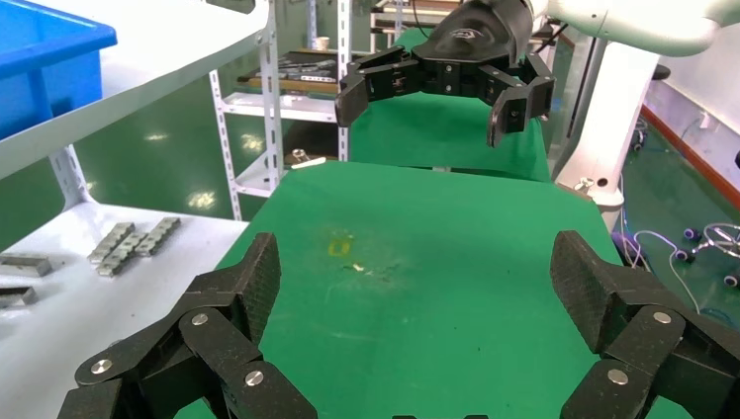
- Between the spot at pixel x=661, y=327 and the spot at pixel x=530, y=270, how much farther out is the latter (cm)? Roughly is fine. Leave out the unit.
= 50
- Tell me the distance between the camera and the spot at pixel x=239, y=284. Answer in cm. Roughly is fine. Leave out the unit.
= 12
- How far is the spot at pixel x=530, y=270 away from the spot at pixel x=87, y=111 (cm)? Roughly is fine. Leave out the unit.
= 54
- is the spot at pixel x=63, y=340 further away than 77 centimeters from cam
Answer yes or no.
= no
